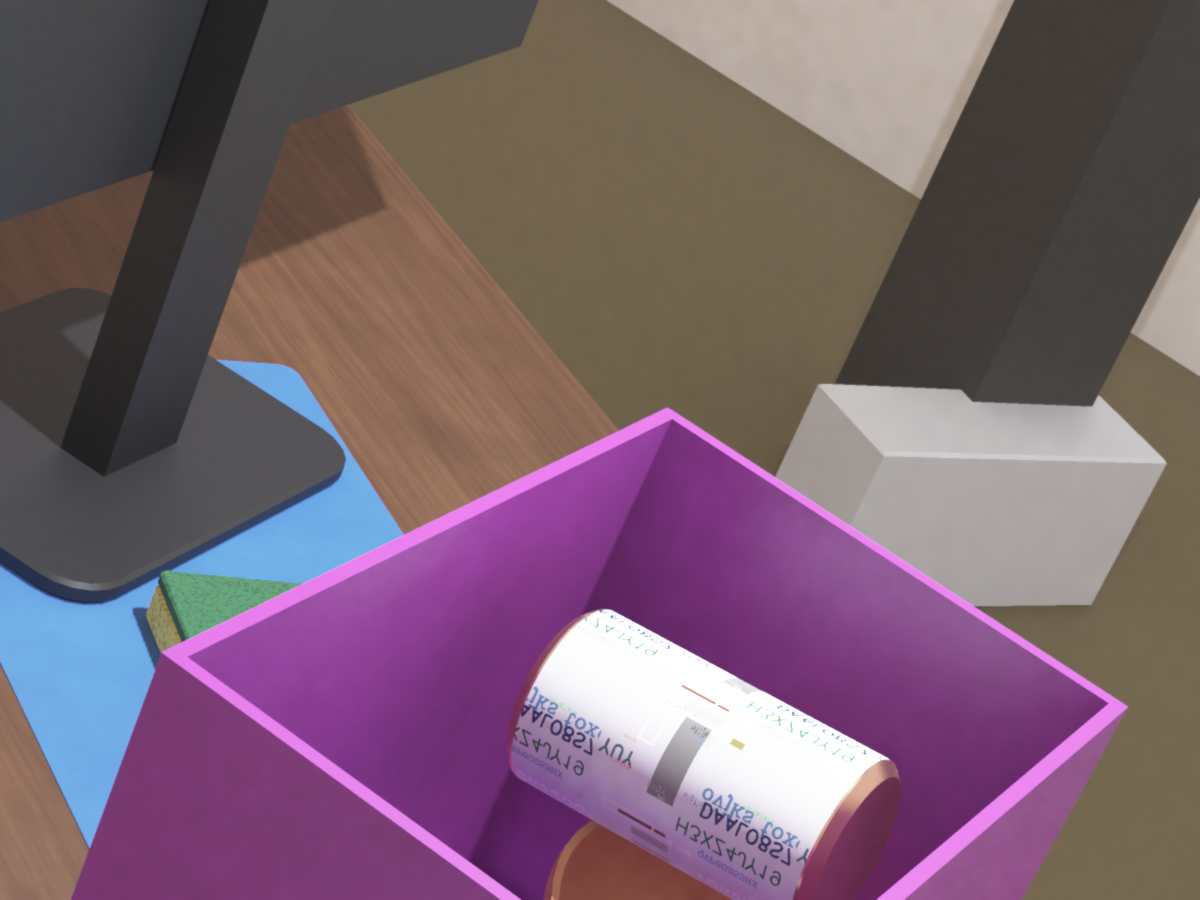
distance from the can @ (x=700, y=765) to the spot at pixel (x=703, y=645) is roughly 134 mm
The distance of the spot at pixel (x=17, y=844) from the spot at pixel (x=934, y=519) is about 2357 mm.
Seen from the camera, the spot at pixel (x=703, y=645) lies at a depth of 1170 mm.
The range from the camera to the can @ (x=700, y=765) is 1039 mm.
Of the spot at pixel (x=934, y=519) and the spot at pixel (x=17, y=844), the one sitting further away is the spot at pixel (x=934, y=519).
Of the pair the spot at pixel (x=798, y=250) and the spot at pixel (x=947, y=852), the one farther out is the spot at pixel (x=798, y=250).
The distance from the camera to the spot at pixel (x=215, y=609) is 1301 mm.
